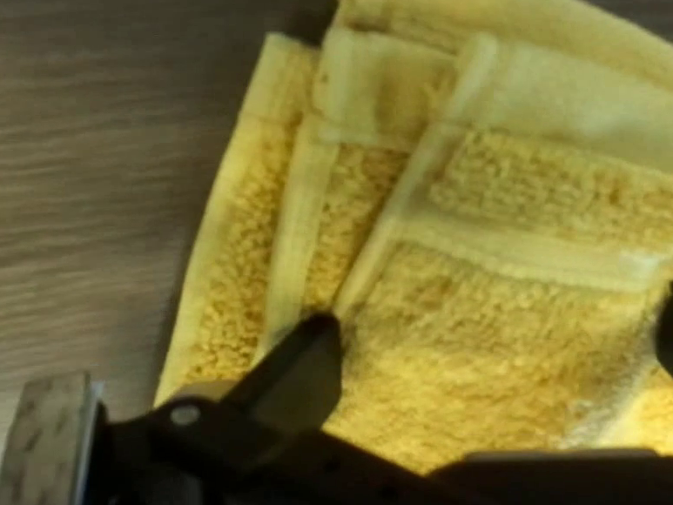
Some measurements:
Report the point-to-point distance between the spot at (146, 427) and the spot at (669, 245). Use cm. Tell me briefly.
~10.7 centimetres

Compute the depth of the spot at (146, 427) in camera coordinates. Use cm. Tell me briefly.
About 10.5 centimetres.

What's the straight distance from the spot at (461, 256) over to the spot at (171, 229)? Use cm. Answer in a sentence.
It comes to 5.8 centimetres.

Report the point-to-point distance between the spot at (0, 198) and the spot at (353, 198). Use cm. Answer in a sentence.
The distance is about 6.4 centimetres.

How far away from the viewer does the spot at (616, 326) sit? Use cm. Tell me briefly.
Around 13.8 centimetres.

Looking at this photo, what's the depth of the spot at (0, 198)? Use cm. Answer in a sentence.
I'd say 12.1 centimetres.

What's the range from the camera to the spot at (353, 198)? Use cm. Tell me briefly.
12.5 centimetres, roughly.

